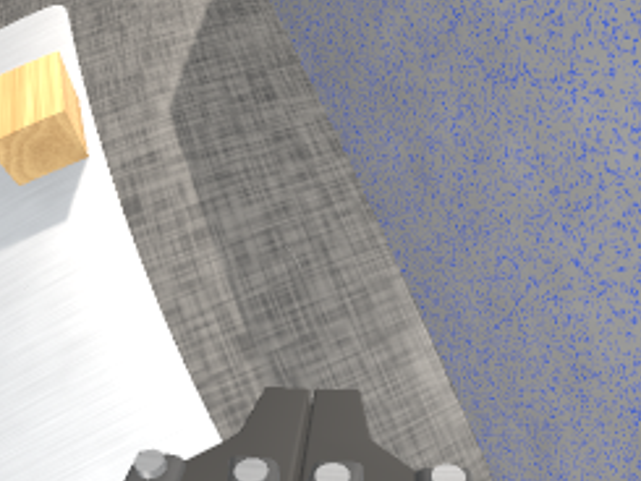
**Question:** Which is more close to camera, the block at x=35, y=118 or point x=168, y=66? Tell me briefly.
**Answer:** The block at x=35, y=118 is nearer.

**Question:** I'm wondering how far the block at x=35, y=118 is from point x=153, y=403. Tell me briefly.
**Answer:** Straight line: 16.3 cm.

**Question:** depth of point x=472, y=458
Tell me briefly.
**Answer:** Somewhere near 23.2 cm.

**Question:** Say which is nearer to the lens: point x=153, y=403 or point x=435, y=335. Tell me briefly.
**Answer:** Point x=153, y=403 is the nearer one.

